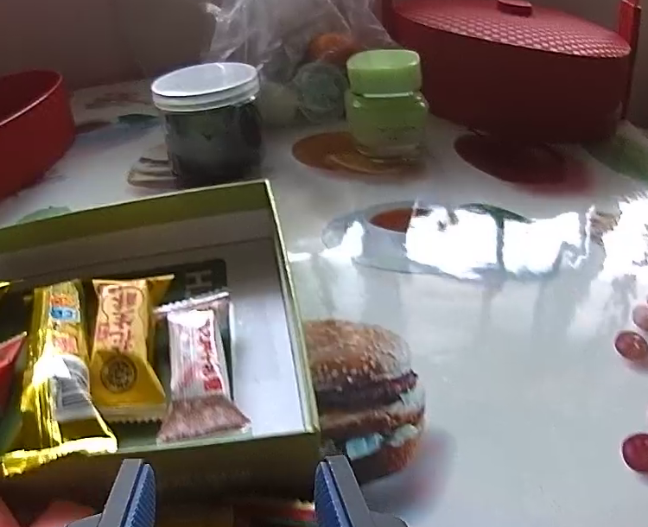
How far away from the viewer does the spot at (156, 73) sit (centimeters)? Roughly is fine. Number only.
56
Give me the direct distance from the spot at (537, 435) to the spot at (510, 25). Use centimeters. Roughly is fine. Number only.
33
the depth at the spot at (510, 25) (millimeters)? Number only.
377
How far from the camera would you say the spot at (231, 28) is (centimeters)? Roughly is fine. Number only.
38
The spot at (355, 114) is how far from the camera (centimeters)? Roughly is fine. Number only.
35
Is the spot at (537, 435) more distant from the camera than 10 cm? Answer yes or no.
Yes.
